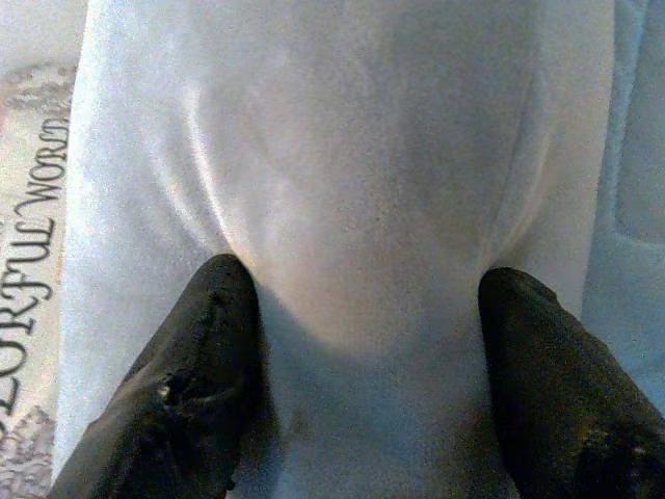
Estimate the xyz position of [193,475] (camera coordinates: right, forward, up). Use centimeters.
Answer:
(-2.0, 6.0, -3.3)

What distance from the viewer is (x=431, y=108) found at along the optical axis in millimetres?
69

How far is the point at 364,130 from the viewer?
6.9cm

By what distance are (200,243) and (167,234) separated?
0.01 meters

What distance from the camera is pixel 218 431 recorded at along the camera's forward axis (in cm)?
6.5

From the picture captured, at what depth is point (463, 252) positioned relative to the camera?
7.5 centimetres

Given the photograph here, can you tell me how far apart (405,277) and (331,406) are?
2.8cm

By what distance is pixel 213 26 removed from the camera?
0.261 ft

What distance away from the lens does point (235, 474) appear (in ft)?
0.25

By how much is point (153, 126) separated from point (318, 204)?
48 mm

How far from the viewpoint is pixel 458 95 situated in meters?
0.07

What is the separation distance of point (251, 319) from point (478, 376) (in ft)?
0.14

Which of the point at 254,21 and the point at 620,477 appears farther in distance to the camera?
the point at 254,21

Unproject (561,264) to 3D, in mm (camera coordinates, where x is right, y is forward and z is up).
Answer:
(51, 94, -4)

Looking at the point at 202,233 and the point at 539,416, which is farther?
the point at 202,233

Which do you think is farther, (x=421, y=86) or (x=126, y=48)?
(x=126, y=48)

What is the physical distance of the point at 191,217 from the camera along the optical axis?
89 millimetres

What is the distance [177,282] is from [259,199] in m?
0.03

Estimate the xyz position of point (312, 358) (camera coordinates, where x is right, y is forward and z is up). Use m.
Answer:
(-0.004, 0.076, -0.020)

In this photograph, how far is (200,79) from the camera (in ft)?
0.27

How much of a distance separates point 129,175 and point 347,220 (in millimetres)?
59
